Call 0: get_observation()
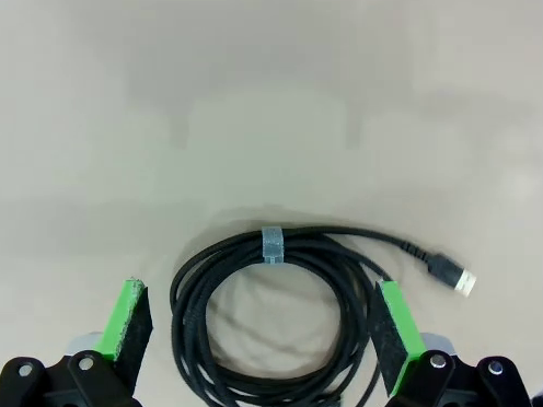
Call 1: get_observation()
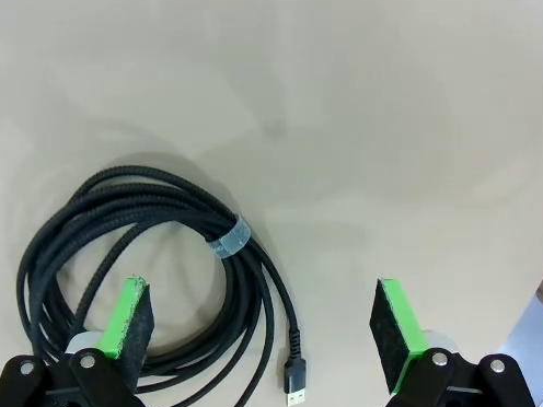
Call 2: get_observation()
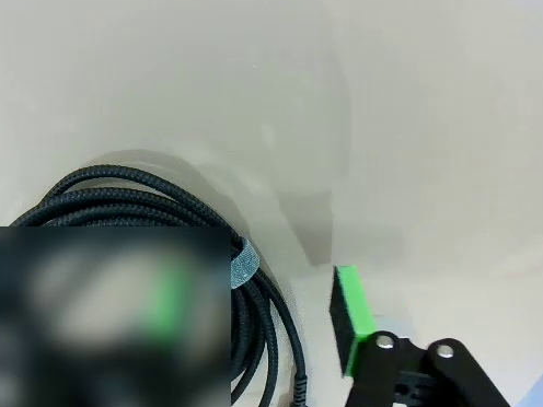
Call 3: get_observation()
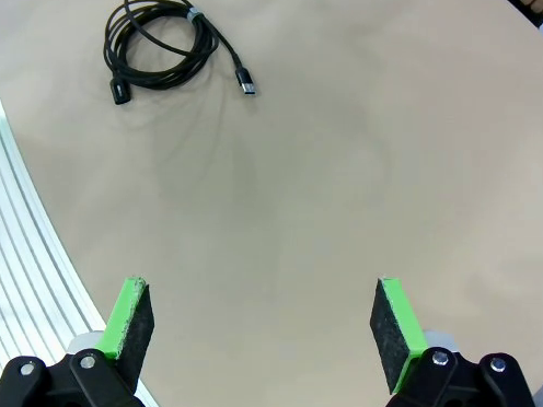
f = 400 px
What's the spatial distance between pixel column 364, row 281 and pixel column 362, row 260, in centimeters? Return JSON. {"answer_cm": 1.9}
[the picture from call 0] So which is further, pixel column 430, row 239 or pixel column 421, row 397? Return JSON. {"answer": "pixel column 430, row 239"}
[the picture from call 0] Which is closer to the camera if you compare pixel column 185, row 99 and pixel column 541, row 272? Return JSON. {"answer": "pixel column 185, row 99"}
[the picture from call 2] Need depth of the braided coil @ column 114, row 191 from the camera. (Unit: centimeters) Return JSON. {"answer_cm": 13.1}
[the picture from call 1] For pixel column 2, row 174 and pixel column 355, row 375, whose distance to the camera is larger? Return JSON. {"answer": "pixel column 355, row 375"}
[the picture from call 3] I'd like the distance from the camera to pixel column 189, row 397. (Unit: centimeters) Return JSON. {"answer_cm": 34.5}
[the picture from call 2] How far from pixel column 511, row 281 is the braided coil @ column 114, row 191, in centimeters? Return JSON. {"answer_cm": 20.8}
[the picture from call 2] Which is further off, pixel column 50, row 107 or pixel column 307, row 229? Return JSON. {"answer": "pixel column 307, row 229"}
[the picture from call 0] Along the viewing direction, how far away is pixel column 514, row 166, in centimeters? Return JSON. {"answer_cm": 22.2}
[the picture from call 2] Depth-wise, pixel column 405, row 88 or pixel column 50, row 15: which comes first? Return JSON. {"answer": "pixel column 50, row 15"}
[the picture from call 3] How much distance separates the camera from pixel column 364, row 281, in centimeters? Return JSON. {"answer_cm": 35.0}
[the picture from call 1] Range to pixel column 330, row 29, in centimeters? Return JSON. {"answer_cm": 17.7}
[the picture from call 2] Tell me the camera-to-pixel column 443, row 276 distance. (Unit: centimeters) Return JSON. {"answer_cm": 18.2}
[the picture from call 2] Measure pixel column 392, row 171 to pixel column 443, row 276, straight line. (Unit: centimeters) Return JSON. {"answer_cm": 6.4}
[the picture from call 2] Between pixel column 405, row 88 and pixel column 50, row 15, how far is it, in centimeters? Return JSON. {"answer_cm": 14.0}
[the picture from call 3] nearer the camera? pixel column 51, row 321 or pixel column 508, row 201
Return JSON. {"answer": "pixel column 508, row 201"}
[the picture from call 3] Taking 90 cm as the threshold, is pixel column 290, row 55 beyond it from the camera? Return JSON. {"answer": false}
